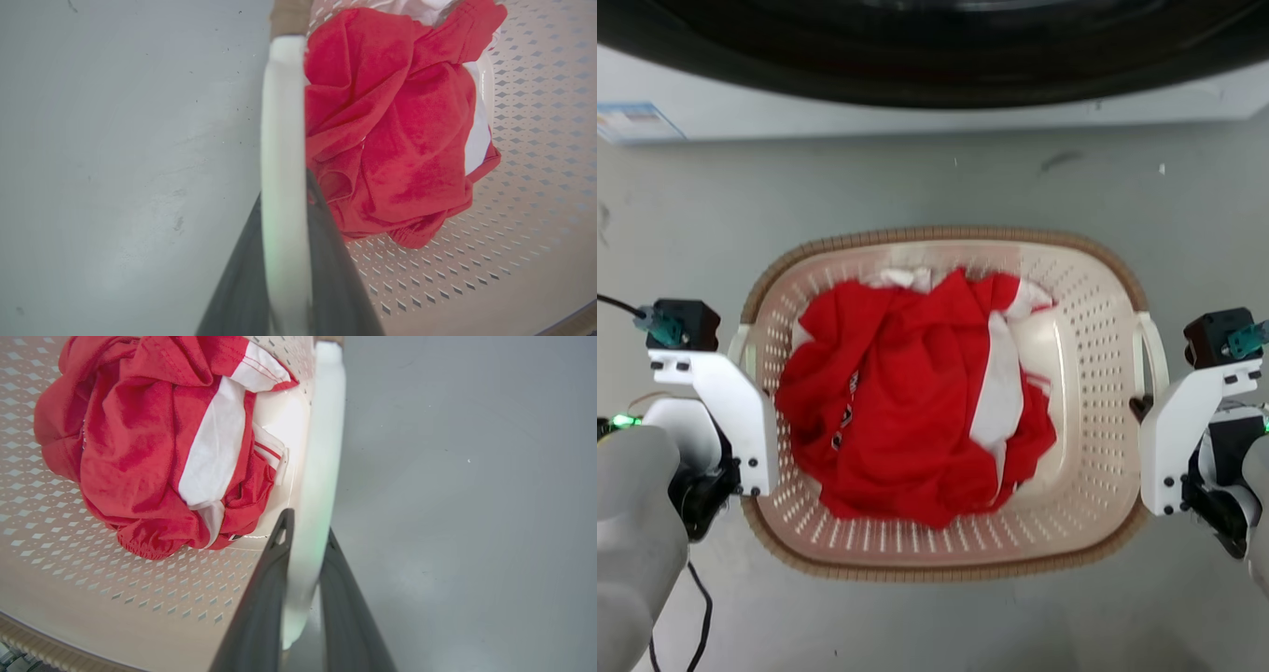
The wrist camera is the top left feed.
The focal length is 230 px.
Given 0.29 m, is the surface at [334, 107] nearer the camera than that?

yes

How far apart, point to point, are the surface at [379, 68] and the surface at [329, 81]? A rough figure will do.

The Euclidean distance from the surface at [379, 68] to the surface at [329, 81] measures 0.04 m.

The surface at [329, 81] is how far from the camera? A rough figure will do.

The estimated depth of the surface at [329, 81] from the camera is 0.19 m.

What depth does the camera see the surface at [379, 68] at? A rough figure will do.

The distance from the camera to the surface at [379, 68] comes out to 0.17 m.

